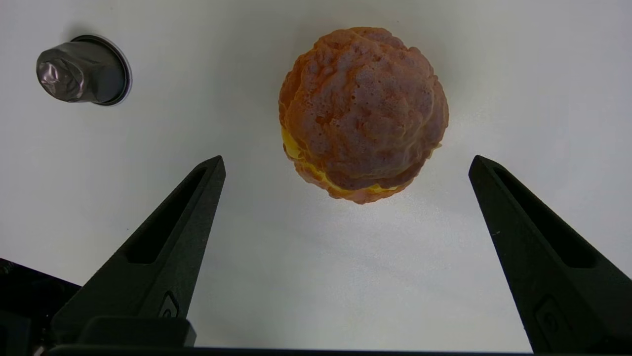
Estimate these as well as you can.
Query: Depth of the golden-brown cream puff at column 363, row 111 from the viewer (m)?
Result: approx. 0.111 meters
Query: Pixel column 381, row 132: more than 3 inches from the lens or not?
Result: yes
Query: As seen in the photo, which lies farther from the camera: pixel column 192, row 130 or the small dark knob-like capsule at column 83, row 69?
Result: pixel column 192, row 130
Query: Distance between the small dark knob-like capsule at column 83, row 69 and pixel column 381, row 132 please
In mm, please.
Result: approx. 139 millimeters
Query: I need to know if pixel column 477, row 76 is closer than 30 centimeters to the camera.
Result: yes
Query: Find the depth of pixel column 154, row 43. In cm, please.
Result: approx. 16.3 centimeters
